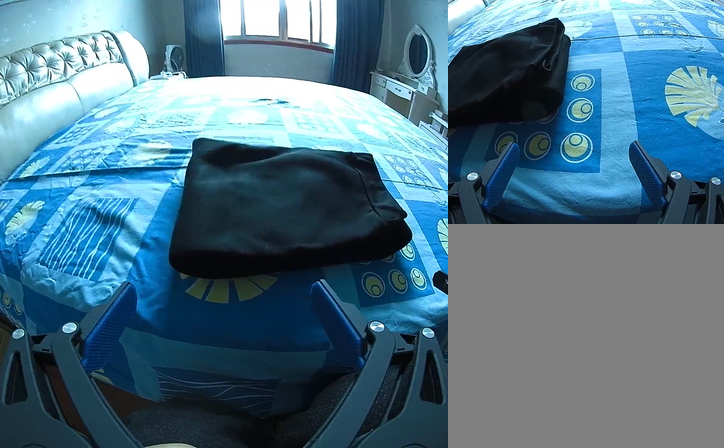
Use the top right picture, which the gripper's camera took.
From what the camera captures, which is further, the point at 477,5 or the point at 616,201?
the point at 477,5

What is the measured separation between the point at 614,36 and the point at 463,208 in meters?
0.34

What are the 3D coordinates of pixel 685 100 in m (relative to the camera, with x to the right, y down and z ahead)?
(0.130, -0.012, 0.176)

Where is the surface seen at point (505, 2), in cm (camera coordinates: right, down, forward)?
(-69.5, -96.4, 100.8)

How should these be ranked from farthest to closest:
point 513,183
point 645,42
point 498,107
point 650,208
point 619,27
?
point 619,27 → point 645,42 → point 498,107 → point 513,183 → point 650,208

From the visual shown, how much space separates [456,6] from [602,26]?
1387mm

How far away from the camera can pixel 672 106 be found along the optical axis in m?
0.17

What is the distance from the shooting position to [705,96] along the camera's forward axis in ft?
0.57

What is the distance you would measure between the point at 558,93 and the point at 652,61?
162 millimetres

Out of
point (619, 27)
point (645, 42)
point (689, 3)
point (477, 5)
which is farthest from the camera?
point (477, 5)

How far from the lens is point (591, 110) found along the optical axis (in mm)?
192

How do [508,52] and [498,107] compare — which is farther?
[508,52]

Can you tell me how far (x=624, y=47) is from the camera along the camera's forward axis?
26.4cm

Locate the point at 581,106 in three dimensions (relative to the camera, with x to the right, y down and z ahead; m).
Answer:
(-0.005, -0.007, 0.197)

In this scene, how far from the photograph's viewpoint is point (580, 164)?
0.15 metres

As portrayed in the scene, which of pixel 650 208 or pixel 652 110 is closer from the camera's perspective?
pixel 650 208

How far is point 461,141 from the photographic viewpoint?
0.18 metres

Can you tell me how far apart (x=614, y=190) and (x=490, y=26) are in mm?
786

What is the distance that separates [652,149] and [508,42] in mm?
267

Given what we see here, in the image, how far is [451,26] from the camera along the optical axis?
0.75m

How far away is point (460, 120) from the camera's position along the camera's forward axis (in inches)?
6.89

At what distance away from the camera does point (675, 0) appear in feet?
1.50

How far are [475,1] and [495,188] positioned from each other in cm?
170.9
